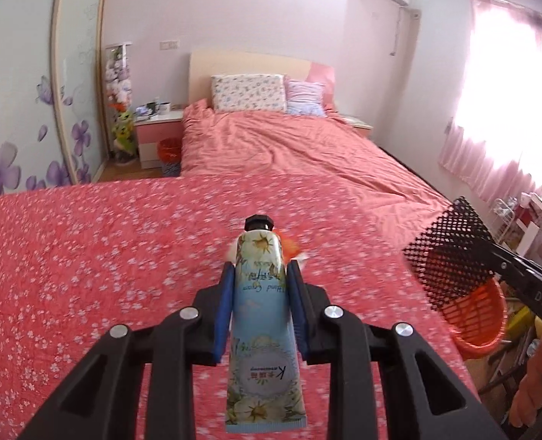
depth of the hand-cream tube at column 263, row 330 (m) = 0.09
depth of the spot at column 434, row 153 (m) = 2.14
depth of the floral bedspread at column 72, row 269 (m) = 0.24
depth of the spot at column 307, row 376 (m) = 0.20
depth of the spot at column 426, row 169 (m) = 2.30
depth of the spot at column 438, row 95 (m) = 1.88
